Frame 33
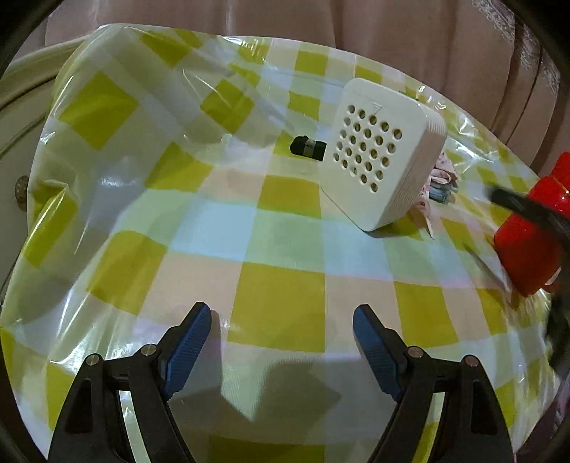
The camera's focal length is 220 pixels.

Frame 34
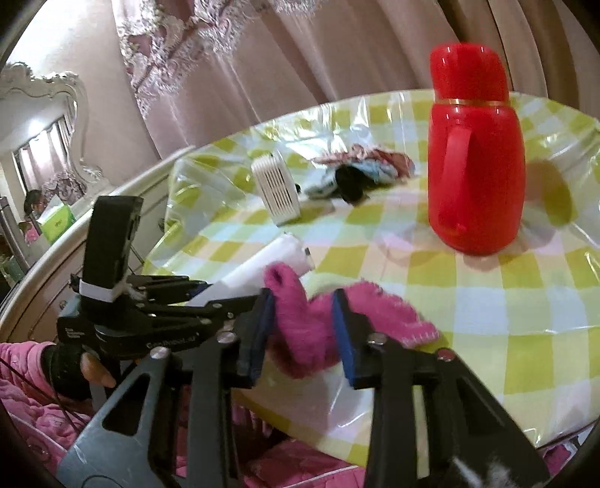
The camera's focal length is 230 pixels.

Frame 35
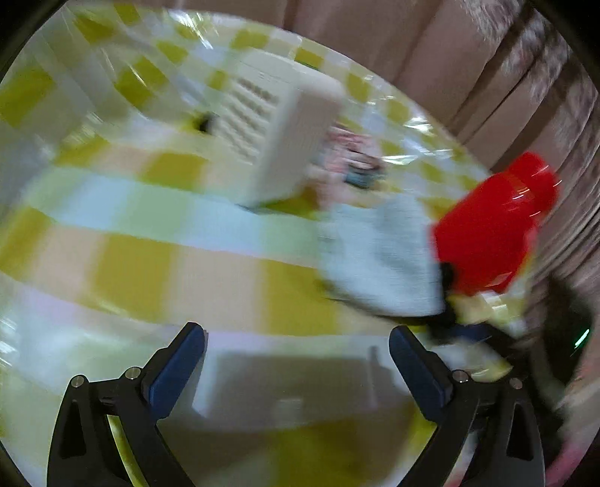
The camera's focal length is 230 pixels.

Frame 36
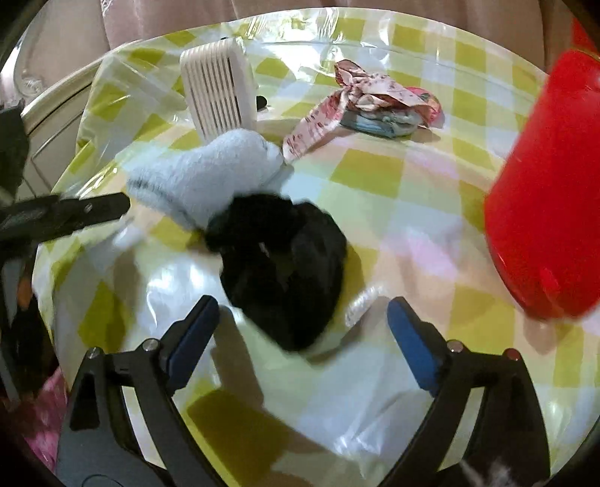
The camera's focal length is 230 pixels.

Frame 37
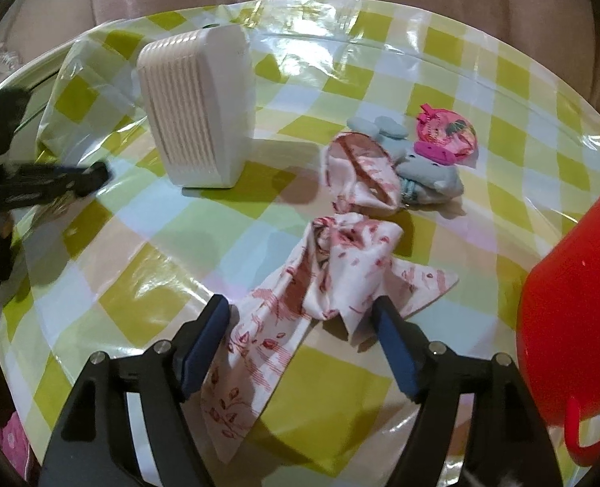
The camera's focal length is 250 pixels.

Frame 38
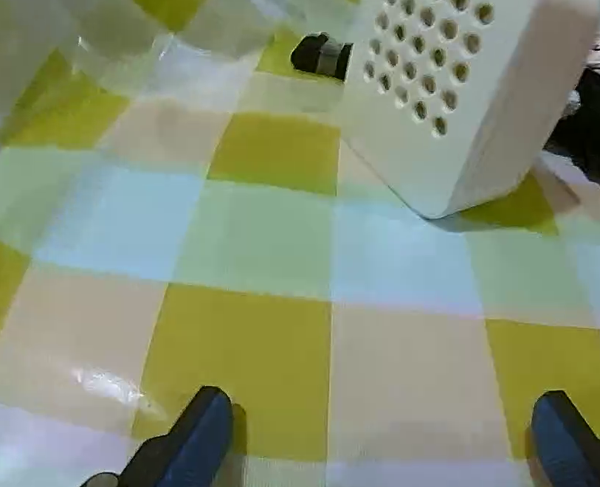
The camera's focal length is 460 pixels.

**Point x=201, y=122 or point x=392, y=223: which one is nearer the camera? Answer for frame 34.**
I'd say point x=392, y=223.

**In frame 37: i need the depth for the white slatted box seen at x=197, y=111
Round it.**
The white slatted box seen at x=197, y=111 sits about 12 centimetres away.

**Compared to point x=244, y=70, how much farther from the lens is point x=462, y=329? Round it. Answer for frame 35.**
It's 5 centimetres farther away.

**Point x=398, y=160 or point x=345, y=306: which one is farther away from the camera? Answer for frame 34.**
Point x=398, y=160 is the more distant one.

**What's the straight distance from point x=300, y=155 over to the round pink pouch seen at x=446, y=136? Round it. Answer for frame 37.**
Roughly 16 centimetres in a straight line.

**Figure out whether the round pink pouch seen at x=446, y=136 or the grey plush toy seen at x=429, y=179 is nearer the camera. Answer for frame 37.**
The grey plush toy is closer.

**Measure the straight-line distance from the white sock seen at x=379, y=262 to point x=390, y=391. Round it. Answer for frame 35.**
I get 10 centimetres.

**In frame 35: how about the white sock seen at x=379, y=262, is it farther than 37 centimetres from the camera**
No.

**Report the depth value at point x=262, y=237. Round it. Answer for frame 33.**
It's 16 centimetres away.

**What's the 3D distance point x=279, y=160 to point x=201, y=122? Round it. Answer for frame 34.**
57 centimetres or so.

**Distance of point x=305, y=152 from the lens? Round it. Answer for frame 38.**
It's about 21 centimetres away.

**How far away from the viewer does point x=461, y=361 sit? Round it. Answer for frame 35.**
Point x=461, y=361 sits about 18 centimetres away.

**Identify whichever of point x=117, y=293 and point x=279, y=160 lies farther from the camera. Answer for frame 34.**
I'd go with point x=279, y=160.

